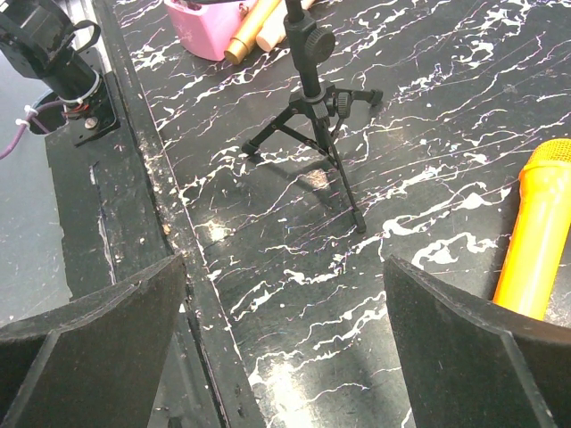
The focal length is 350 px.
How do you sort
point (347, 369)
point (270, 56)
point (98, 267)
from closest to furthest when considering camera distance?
point (347, 369), point (98, 267), point (270, 56)

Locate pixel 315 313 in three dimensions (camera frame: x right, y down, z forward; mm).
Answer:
(26, 85, 311)

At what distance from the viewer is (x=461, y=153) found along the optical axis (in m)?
0.344

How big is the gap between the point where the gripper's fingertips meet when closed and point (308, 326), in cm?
17.7

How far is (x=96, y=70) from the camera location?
53.4 cm

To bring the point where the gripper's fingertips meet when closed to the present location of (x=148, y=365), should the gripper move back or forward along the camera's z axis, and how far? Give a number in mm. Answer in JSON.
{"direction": "back", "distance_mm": 38}

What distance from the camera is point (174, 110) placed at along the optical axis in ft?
1.529

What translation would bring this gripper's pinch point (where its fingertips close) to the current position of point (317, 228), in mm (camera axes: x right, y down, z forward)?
(32, -9, 196)

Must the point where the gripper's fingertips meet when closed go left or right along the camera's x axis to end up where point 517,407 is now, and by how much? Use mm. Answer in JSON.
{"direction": "right", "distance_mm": 45}

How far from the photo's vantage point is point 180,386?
0.314 meters

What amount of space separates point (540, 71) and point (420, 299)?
1.257 ft

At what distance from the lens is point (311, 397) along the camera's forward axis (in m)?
0.283

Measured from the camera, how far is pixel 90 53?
0.560 metres

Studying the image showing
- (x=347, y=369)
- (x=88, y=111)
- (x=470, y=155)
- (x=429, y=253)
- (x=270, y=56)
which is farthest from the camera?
(x=88, y=111)

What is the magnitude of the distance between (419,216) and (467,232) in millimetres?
43

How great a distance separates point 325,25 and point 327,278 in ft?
1.143

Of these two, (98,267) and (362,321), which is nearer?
(362,321)

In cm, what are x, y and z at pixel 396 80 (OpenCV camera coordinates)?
(12.7, -15.8, 40.1)

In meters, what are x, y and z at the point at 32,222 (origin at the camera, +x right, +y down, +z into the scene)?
(-0.321, 0.006, 0.439)

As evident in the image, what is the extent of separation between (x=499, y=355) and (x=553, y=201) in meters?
0.259

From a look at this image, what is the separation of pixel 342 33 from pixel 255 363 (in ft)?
1.346

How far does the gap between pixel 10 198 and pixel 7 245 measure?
0.075 metres

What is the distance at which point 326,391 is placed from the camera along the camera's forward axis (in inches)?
11.11

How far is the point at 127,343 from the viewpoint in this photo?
3.78 inches

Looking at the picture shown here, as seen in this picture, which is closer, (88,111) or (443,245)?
(443,245)

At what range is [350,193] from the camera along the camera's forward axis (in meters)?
0.333

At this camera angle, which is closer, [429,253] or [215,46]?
[429,253]
